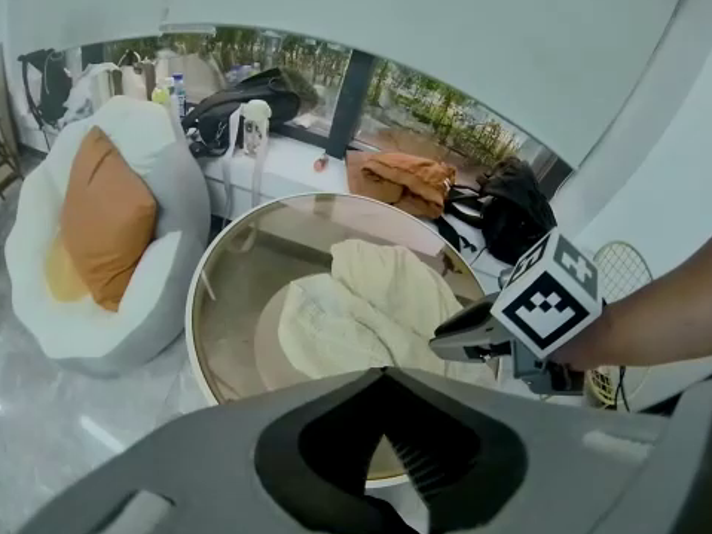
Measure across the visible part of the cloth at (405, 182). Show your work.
Real size ≈ 35.1 cm
Edges: (346, 168), (446, 193)
Size in the image = √((446 − 346)² + (193 − 168)²) = 103 px
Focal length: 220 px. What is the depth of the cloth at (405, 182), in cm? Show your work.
Distance = focal length × real size / size in the image = 220 × 35.1 / 103 = 75.0 cm
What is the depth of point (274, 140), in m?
0.779
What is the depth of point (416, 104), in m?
0.905
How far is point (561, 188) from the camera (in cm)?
81.6
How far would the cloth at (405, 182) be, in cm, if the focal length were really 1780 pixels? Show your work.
Distance = focal length × real size / size in the image = 1780 × 35.1 / 103 = 606.6 cm
